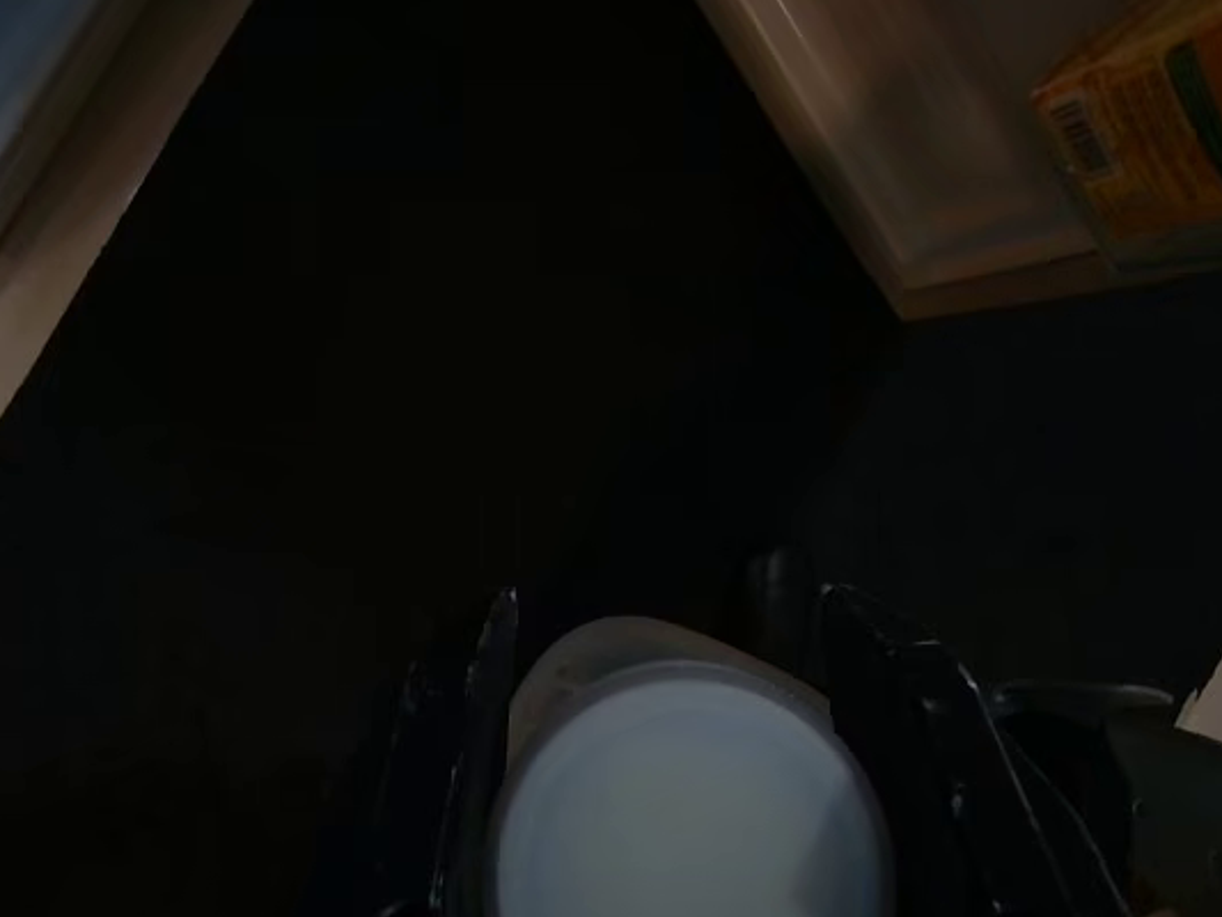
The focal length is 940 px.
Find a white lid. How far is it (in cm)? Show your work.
Pixel: (688, 876)
Endpoints: (487, 849), (890, 849)
Span in the image = 890 - 487 = 403 px
Physical span ≈ 3.4 cm
Distance = focal length * physical span / span in the image = 940 * 3.4 / 403 = 7.9 cm
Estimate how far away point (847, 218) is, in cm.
70.0
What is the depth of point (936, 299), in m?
0.69
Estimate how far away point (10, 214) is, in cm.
50.3
